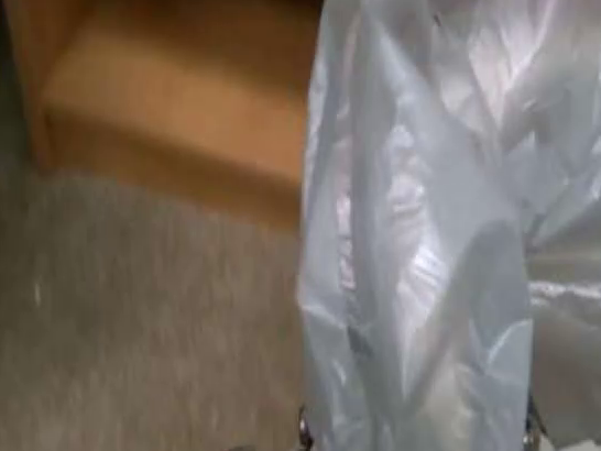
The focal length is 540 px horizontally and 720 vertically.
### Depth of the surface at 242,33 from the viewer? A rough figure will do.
Its depth is about 0.55m.

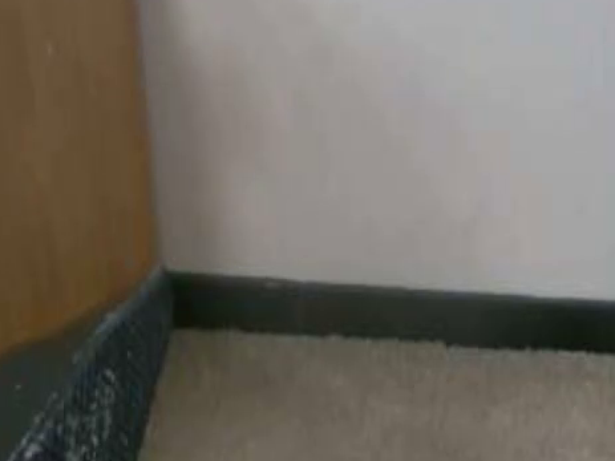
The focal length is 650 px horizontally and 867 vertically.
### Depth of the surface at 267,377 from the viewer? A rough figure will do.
Its depth is about 0.70m.

